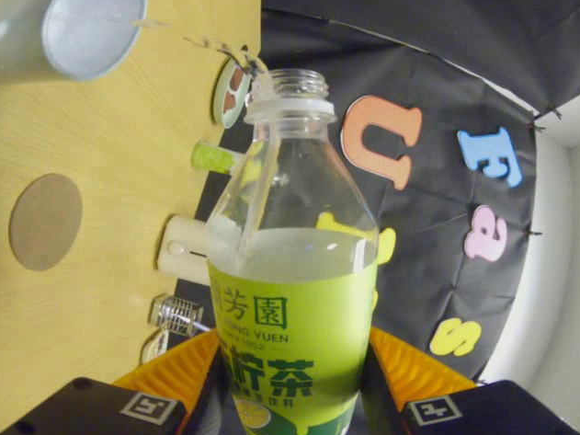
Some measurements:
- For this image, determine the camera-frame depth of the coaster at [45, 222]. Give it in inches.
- 9.0 in
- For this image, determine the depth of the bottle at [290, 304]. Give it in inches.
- 3.3 in
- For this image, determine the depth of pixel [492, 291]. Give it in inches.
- 39.4 in
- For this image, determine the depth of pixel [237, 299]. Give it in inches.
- 3.5 in
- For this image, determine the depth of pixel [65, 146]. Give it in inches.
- 9.2 in
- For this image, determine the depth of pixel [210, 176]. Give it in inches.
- 32.5 in
